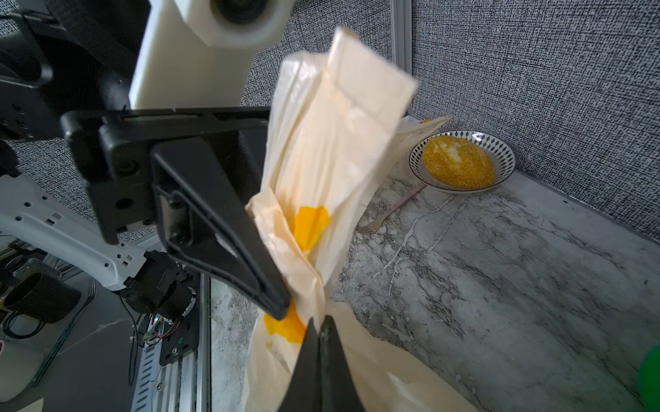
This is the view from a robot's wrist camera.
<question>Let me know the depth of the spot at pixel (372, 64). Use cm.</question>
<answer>6.8</answer>
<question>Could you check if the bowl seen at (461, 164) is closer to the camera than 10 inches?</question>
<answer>No</answer>
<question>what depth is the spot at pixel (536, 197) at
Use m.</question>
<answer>0.453</answer>
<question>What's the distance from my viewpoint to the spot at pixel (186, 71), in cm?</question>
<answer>9.8</answer>
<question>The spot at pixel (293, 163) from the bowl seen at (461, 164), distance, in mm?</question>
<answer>494</answer>
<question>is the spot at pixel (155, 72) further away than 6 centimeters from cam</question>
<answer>Yes</answer>
